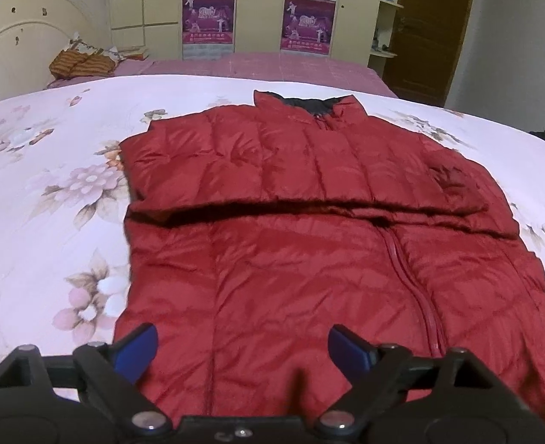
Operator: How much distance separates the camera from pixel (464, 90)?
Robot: approximately 270.8cm
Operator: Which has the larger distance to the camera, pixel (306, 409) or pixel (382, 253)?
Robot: pixel (382, 253)
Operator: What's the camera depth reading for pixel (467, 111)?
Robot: approximately 270.7cm
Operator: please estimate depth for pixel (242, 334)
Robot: approximately 18.7cm
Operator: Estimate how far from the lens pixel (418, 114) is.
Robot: approximately 61.1cm
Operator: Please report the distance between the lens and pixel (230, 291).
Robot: approximately 21.0cm
